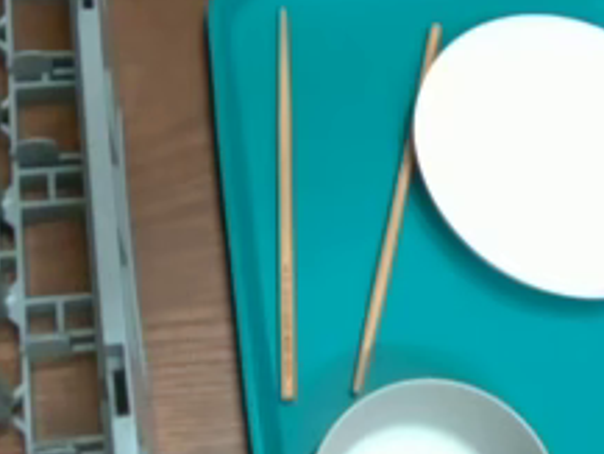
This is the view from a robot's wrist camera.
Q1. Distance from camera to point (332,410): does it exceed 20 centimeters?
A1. yes

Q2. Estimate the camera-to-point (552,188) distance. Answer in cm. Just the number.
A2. 52.6

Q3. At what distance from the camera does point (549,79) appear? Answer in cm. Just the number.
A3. 55.3

